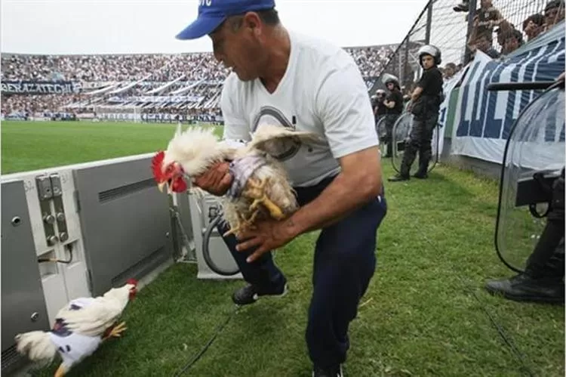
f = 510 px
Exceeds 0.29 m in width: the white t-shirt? yes
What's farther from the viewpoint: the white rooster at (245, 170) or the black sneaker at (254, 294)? the black sneaker
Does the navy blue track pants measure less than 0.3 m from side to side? no
